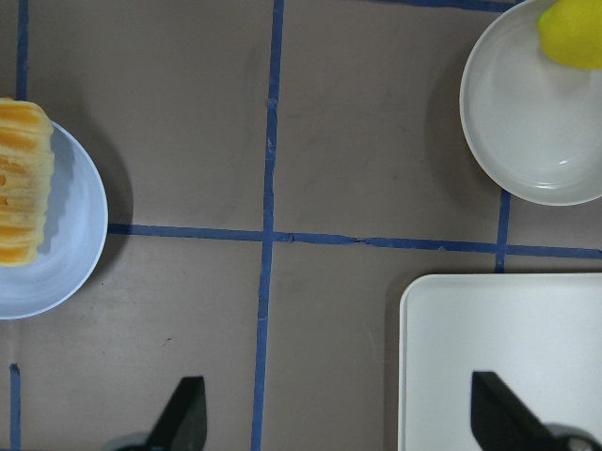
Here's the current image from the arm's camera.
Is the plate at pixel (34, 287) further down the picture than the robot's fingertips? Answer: No.
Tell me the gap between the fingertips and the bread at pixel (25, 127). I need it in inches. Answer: Roughly 14.2 in.
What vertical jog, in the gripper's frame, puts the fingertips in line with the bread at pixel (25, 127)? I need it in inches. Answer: 4.8 in up.
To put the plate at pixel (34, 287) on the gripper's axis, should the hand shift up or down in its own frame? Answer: Down.
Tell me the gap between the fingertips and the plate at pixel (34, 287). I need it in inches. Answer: Roughly 15.3 in.
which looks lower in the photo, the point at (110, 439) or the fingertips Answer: The point at (110, 439).
